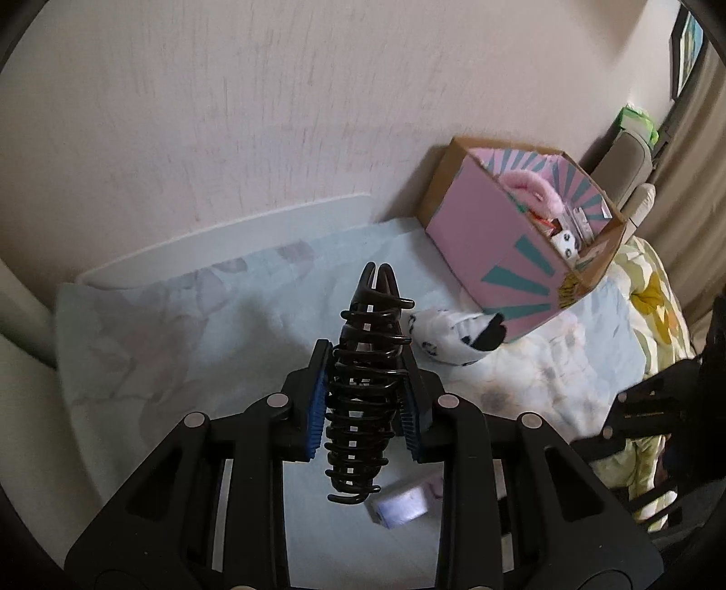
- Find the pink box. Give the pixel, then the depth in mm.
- 508,236, 204 mm
